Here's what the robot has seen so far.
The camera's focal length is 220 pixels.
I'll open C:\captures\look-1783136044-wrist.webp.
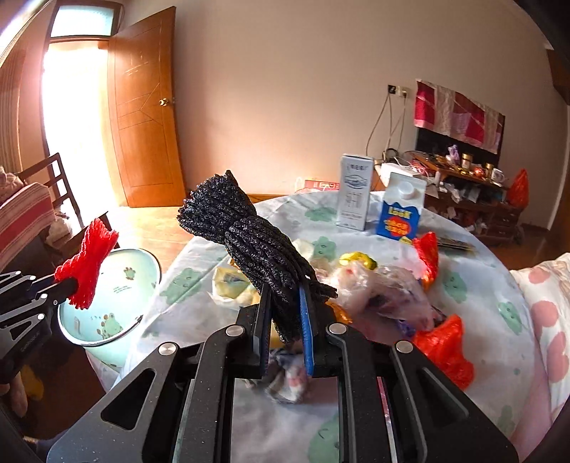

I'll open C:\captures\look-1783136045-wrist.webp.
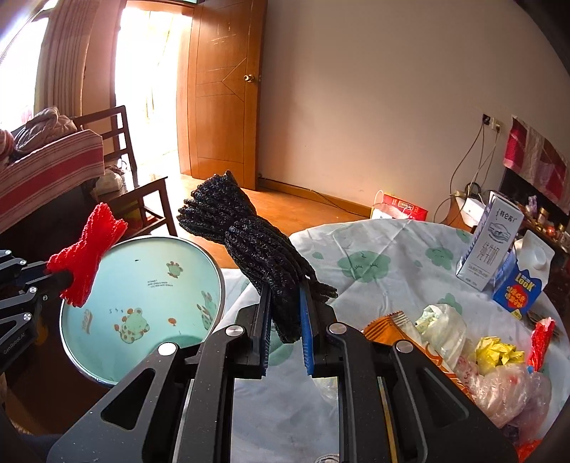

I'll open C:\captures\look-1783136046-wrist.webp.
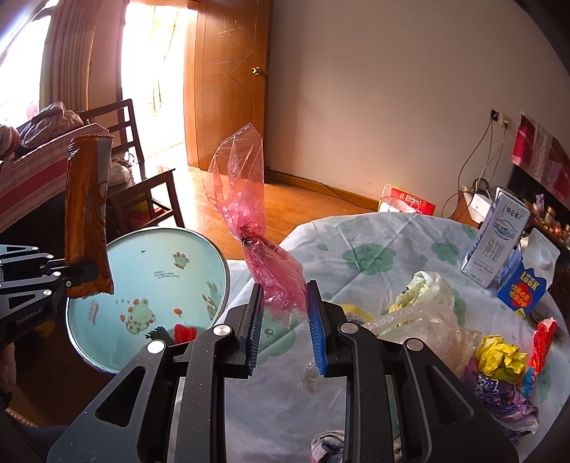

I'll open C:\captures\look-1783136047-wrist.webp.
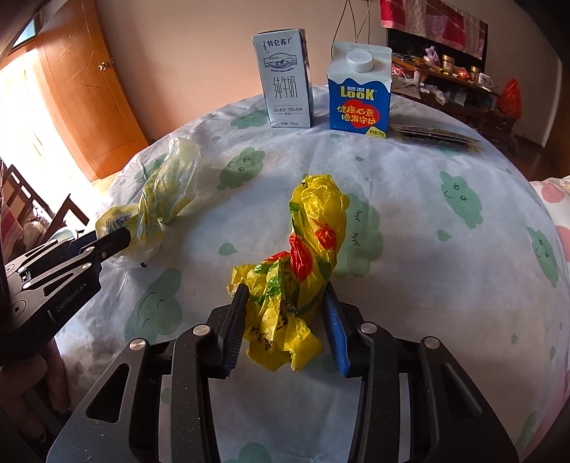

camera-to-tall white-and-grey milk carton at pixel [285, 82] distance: 0.7ft
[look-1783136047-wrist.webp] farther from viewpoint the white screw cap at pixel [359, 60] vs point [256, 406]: The white screw cap at pixel [359, 60]
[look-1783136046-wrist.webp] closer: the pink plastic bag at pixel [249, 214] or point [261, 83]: The pink plastic bag at pixel [249, 214]
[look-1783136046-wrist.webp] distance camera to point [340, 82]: 4.1ft
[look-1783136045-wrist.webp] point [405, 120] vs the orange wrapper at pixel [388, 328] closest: The orange wrapper at pixel [388, 328]
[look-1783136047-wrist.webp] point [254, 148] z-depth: 0.8ft
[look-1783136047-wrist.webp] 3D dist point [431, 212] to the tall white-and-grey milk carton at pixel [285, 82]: 0.7ft
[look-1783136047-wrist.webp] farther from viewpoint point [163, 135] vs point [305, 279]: Point [163, 135]
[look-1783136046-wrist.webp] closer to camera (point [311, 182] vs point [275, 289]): Point [275, 289]
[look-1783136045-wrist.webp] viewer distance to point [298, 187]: 6.0ft
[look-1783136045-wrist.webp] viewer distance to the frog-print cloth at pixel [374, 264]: 0.8ft
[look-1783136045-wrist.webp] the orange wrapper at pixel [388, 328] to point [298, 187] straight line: 5.8ft
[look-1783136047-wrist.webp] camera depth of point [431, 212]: 0.5ft
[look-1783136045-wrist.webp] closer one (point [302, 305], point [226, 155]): Point [302, 305]
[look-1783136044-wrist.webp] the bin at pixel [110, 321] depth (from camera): 1.1ft
